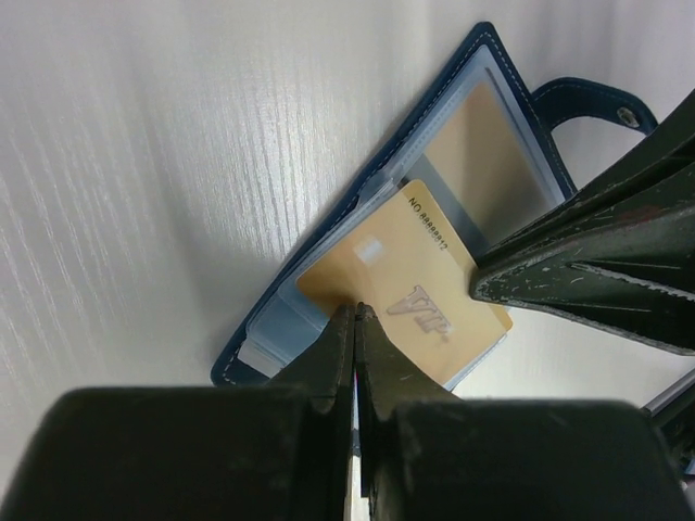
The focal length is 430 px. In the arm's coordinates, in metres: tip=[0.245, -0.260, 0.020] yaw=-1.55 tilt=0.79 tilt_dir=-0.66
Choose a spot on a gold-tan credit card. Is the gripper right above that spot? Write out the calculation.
Gold-tan credit card: pixel (424, 293)
Spot straight below the gripper: (343, 307)
Gap right in the picture ≈ 0.027 m
Gap up in the picture ≈ 0.003 m
Picture right, in the arm's axes = (cos(yaw), sin(yaw)) = (cos(-1.55), sin(-1.55)) = (0.021, -1.000)
Picture up, in the arm's axes = (-sin(yaw), cos(yaw)) = (1.000, 0.021)
Move = gap right * picture right + gap up * picture up = 0.027 * (0.021, -1.000) + 0.003 * (1.000, 0.021) = (0.004, -0.027) m
Target = tip + move = (0.245, -0.260) + (0.004, -0.027) = (0.249, -0.287) m
Length of the move = sqrt(0.004^2 + (-0.027)^2) = 0.027 m
Lined up (within 0.02 m)? 0.027 >= 0.02, so no
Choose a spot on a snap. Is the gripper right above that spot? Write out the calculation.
Snap: pixel (627, 115)
Spot straight below the gripper: (343, 307)
Gap right in the picture ≈ 0.113 m
Gap up in the picture ≈ 0.069 m
Picture right, in the arm's axes = (cos(yaw), sin(yaw)) = (cos(-1.55), sin(-1.55)) = (0.021, -1.000)
Picture up, in the arm's axes = (-sin(yaw), cos(yaw)) = (1.000, 0.021)
Move = gap right * picture right + gap up * picture up = 0.113 * (0.021, -1.000) + 0.069 * (1.000, 0.021) = (0.071, -0.112) m
Target = tip + move = (0.245, -0.260) + (0.071, -0.112) = (0.316, -0.372) m
Length of the move = sqrt(0.071^2 + (-0.112)^2) = 0.133 m
Lined up (within 0.02 m)? 0.133 >= 0.02, so no
